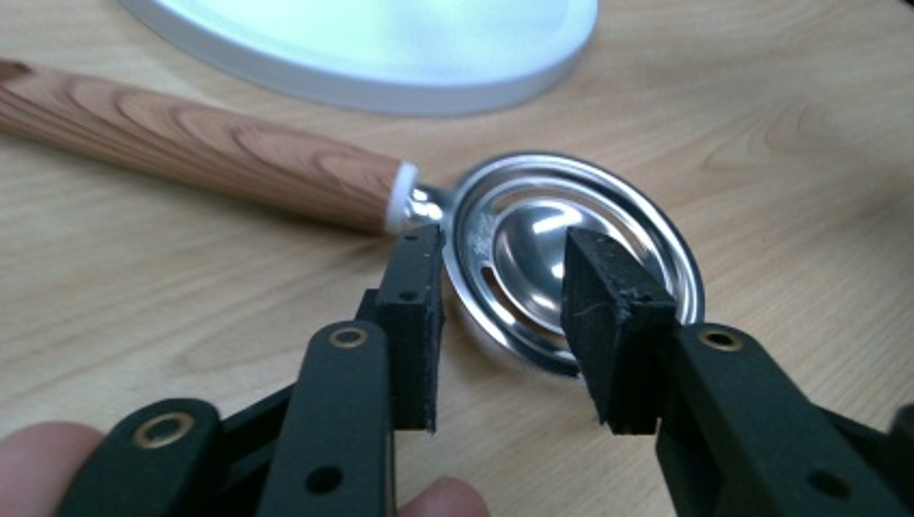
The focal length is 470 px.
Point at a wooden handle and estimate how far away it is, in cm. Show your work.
Position in the image: (223, 151)
Edges: (190, 182), (210, 107)
Size in the image = sqrt((210 - 190)^2 + (182 - 107)^2) = 78 px
Physical size ≈ 1.9 cm
Distance from the camera = focal length * physical size / size in the image = 470 * 1.9 / 78 = 11.4 cm
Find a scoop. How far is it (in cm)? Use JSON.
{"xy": [531, 194], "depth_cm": 12.7}
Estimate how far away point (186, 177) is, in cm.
11.2
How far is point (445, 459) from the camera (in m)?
0.102
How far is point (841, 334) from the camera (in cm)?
15.2
